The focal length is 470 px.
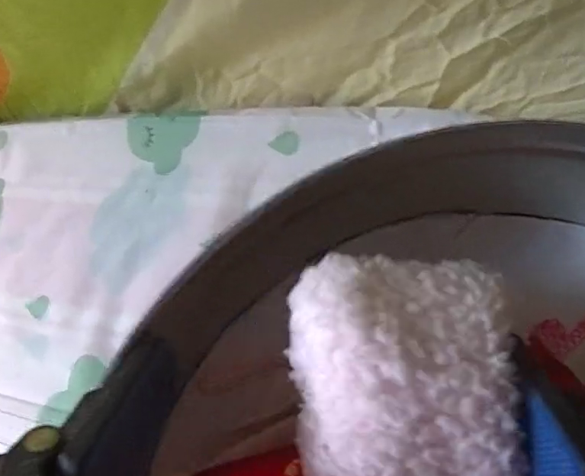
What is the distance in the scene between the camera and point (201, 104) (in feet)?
0.770

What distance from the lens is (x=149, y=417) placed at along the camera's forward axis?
0.095 m

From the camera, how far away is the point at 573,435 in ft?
0.226

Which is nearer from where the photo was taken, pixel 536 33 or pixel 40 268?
pixel 536 33

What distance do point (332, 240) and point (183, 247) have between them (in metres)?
0.073

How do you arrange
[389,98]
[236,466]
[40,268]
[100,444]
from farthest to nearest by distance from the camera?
[389,98] > [40,268] > [236,466] > [100,444]

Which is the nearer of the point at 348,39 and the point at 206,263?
the point at 206,263

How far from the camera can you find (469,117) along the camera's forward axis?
8.77 inches

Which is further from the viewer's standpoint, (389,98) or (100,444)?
(389,98)

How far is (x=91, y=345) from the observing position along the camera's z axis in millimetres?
180

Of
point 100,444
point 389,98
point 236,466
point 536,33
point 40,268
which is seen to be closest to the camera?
point 100,444

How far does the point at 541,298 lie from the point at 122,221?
18.4 cm

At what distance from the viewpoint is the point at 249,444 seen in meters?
0.113

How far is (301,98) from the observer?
0.233 meters

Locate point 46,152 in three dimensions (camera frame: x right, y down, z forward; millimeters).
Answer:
(-138, -46, 231)

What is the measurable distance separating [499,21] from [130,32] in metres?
0.168

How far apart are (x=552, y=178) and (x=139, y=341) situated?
147 mm

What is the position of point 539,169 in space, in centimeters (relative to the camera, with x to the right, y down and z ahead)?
(8.8, -2.4, 14.8)

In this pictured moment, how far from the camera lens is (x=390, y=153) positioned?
0.424ft

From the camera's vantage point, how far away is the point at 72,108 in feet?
0.783

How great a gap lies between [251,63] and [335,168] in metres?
0.115

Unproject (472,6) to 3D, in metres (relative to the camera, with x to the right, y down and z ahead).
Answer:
(0.077, -0.100, 0.173)

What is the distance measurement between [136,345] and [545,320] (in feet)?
0.468
